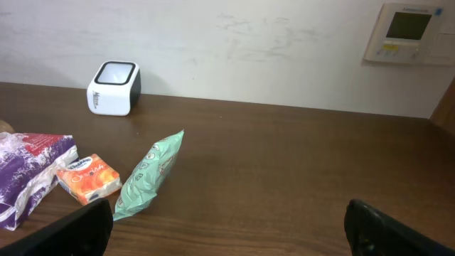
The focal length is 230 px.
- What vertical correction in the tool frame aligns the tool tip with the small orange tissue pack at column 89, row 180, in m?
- The up/down move of the end effector in its own frame that lines it up with the small orange tissue pack at column 89, row 180 is 0.114 m down.
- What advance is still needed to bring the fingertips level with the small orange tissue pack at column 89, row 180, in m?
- It's 0.168 m.
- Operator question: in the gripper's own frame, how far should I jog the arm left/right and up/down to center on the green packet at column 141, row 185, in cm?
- To line the gripper up with the green packet at column 141, row 185 in its own frame, it should move 9.7 cm left and 9.9 cm down.
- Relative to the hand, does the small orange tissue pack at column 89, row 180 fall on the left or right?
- Left.
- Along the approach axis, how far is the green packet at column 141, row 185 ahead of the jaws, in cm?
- 13.8 cm more.
